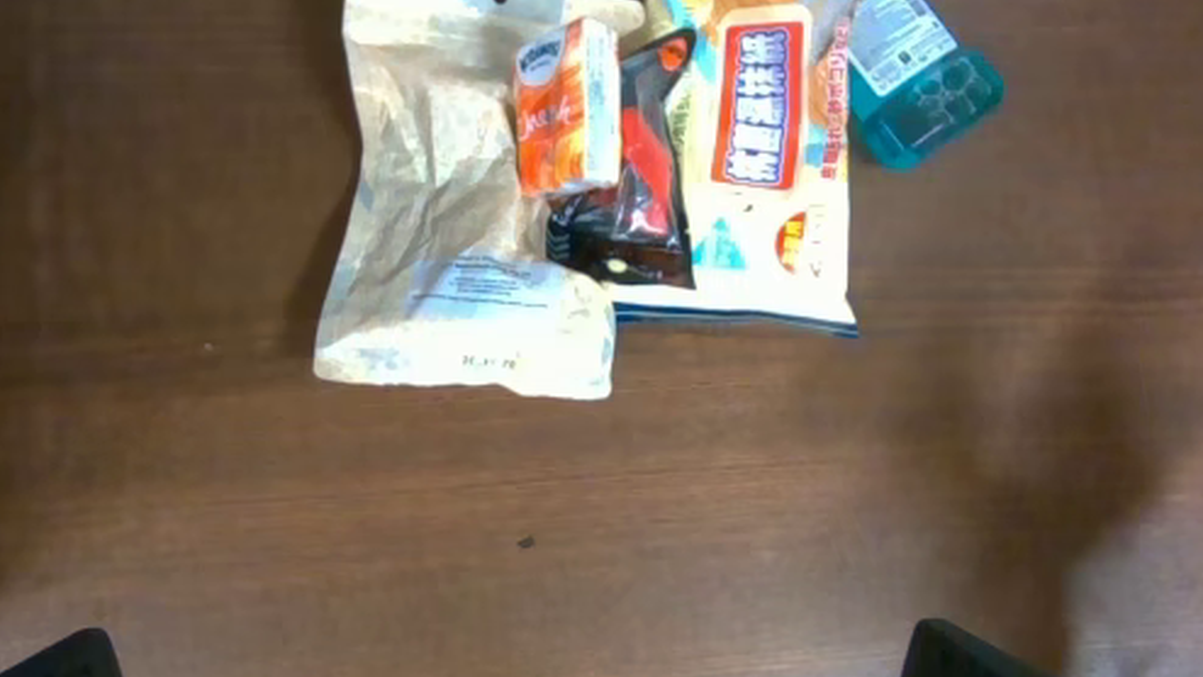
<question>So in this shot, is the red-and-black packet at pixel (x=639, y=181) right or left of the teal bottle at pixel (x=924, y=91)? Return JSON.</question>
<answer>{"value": "left"}</answer>
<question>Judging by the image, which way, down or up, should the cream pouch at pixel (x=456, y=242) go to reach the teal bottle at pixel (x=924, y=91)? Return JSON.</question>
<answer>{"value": "up"}</answer>
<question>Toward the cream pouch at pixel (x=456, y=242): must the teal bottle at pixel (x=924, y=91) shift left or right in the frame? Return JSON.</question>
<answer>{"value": "left"}</answer>
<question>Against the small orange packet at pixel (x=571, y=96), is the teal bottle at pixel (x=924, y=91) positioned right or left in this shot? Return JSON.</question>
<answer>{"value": "right"}</answer>
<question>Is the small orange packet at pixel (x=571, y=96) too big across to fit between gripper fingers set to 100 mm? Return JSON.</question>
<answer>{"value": false}</answer>
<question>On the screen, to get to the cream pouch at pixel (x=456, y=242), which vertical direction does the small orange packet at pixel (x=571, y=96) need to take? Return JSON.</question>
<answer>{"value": "down"}</answer>
